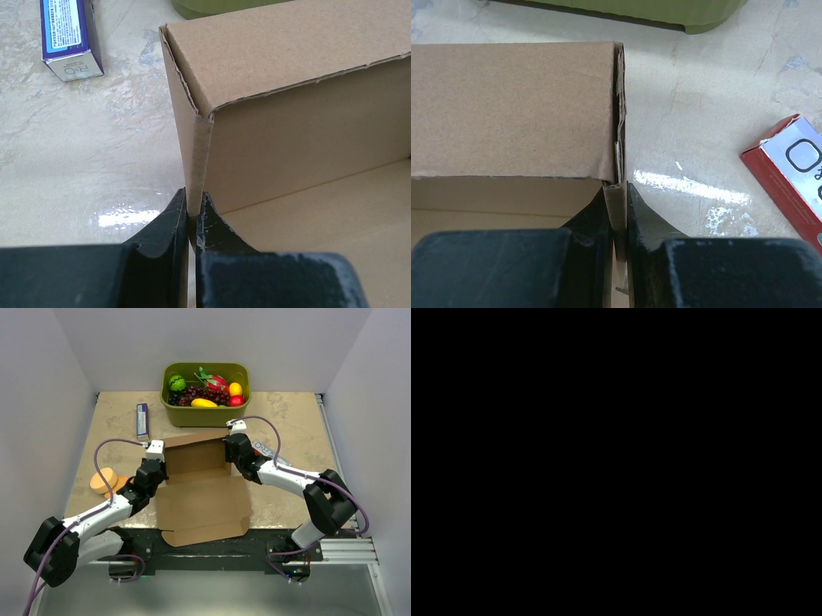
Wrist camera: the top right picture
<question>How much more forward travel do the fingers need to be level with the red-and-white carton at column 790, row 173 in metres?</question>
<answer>0.04 meters</answer>
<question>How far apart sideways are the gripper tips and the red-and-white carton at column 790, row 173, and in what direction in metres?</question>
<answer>0.13 meters right</answer>
